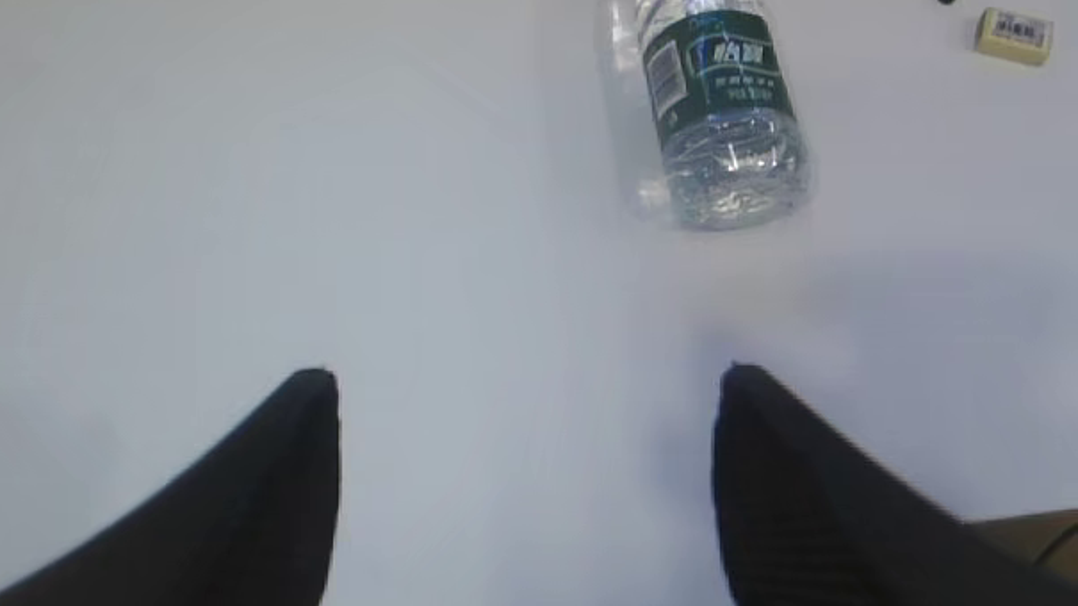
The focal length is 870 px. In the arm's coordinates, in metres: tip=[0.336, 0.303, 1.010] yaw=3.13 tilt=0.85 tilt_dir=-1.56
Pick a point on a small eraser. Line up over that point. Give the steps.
Small eraser: at (1012, 36)
Spot straight below the gripper: (533, 576)
Error right in the image ≈ 0.235 m
Error up in the image ≈ 0.244 m
Image right, in the arm's axes = (cos(yaw), sin(yaw)) = (cos(3.13), sin(3.13)) = (-1.000, 0.012)
Image up, in the arm's axes = (-sin(yaw), cos(yaw)) = (-0.012, -1.000)
Move = error right × image right + error up × image up = 0.235 × (-1.000, 0.012) + 0.244 × (-0.012, -1.000) = (-0.238, -0.241) m
Target = tip + move = (0.336, 0.303) + (-0.238, -0.241) = (0.098, 0.062) m
Length of the move = √((-0.238)² + (-0.241)²) = 0.339 m
Already lined up (within 0.02 m)? 0.339 ≥ 0.02, so no
